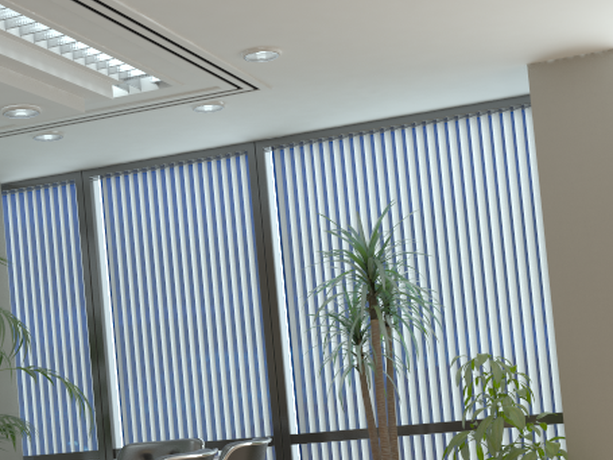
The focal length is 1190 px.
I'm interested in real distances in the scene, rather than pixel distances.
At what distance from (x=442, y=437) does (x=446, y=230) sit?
1532 millimetres

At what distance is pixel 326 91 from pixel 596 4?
1.98 metres

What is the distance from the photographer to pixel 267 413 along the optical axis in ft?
29.8

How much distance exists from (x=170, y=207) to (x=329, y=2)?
12.3ft

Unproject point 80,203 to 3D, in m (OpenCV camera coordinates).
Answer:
(-1.83, -0.21, 9.69)

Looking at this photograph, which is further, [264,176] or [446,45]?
[264,176]

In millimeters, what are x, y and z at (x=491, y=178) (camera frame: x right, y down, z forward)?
(1340, -366, 8670)

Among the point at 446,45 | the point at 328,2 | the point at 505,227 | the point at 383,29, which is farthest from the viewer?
the point at 505,227

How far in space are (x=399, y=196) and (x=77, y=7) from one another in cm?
370

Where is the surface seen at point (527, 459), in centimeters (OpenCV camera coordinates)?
(133, 138, 707)

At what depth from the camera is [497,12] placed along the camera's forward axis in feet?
21.5

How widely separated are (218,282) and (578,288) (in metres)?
3.08

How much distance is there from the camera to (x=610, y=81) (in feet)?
24.6

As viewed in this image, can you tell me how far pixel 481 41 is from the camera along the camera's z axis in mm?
7080

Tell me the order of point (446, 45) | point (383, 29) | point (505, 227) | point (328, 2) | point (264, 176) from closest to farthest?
point (328, 2)
point (383, 29)
point (446, 45)
point (505, 227)
point (264, 176)

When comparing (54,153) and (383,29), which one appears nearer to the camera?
(383,29)

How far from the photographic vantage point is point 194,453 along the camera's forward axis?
5647mm

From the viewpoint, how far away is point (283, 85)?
7668mm

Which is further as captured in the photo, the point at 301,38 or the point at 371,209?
the point at 371,209

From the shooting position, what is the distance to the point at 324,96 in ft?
26.4

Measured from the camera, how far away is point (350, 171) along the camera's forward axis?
29.6 feet

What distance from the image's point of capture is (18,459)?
9528 mm

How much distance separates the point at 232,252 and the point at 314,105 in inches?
62.5
